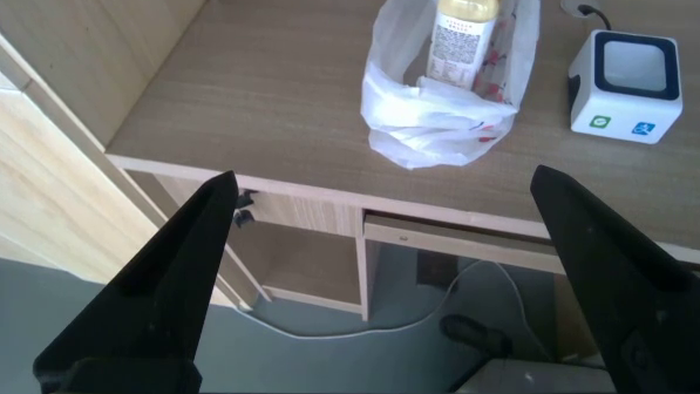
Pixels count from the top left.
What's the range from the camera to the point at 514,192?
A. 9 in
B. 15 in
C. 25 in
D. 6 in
B
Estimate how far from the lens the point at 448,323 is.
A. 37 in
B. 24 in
A
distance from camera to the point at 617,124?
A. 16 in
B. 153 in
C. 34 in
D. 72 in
A
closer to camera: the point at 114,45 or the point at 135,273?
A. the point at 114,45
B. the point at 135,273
B
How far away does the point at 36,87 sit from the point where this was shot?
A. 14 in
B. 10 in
A
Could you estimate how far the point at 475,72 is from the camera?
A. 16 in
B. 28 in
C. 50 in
A
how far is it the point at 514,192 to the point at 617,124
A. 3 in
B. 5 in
B
